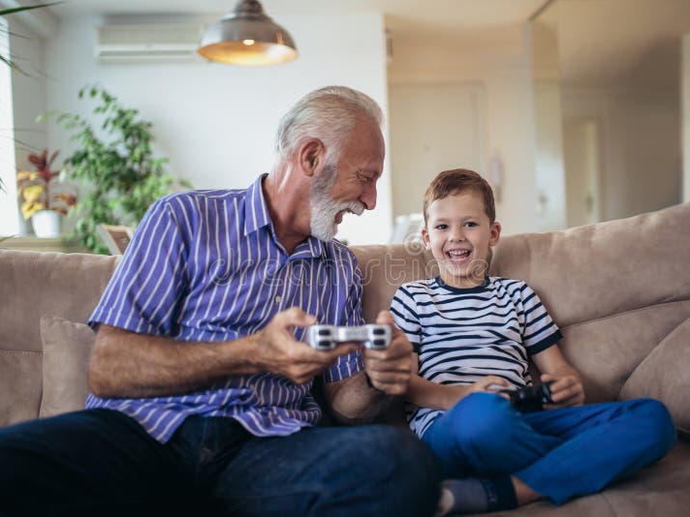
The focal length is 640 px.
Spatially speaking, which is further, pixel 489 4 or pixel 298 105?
pixel 489 4

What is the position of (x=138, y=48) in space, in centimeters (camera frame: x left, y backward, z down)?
(170, -528, -173)

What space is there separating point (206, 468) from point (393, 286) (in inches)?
28.8

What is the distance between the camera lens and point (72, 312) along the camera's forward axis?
5.03 ft

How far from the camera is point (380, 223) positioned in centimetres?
552

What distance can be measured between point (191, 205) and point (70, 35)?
4.86m

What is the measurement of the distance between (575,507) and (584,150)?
181 inches

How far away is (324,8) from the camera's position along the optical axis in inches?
210

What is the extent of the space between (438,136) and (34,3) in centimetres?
383

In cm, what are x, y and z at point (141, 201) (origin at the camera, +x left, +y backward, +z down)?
(154, -488, -43)

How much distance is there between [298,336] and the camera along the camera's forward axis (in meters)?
1.39

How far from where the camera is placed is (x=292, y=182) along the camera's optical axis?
57.5 inches

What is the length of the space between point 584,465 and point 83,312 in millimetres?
1154

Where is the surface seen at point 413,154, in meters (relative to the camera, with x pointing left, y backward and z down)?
(-0.71, -6.58, -1.08)

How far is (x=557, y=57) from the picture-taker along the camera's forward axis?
5462 mm

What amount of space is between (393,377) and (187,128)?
4708 millimetres

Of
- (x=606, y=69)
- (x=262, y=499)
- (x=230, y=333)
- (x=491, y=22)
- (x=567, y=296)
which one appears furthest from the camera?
(x=491, y=22)

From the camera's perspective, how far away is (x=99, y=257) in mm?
1627

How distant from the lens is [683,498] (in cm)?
113

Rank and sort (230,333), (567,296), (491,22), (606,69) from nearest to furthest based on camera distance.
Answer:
(230,333) < (567,296) < (606,69) < (491,22)

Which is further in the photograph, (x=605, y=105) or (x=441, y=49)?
(x=441, y=49)

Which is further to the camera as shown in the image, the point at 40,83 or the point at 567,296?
the point at 40,83

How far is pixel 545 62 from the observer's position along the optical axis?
18.7ft
